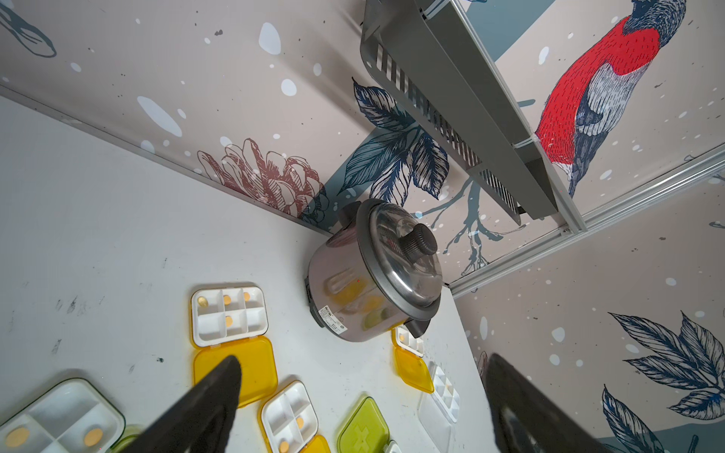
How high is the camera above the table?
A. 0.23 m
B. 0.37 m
B.
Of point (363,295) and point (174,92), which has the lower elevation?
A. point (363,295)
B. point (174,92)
B.
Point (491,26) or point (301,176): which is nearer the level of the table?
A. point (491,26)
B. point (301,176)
B.
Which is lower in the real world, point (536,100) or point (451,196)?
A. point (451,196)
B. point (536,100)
A.
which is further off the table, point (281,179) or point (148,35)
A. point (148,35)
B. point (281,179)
A.
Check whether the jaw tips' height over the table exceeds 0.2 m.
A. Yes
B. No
A.
